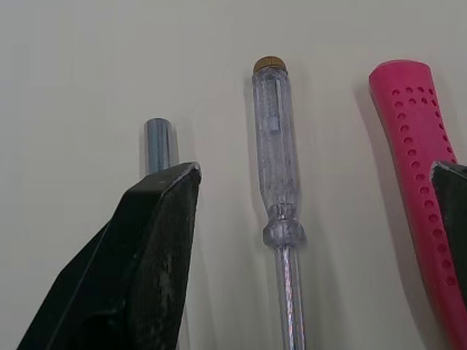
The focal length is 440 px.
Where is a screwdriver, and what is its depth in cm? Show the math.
Position in the image: (284, 234)
Endpoints: (265, 230), (302, 227)
Apparent size = sqrt((302 - 265)**2 + (230 - 227)**2) = 37 px
Real size ~ 1.2 cm
Distance = focal length * real size / apparent size = 440 * 1.2 / 37 = 14.3 cm
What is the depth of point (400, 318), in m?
0.130
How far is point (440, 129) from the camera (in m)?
0.152
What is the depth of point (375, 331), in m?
0.128
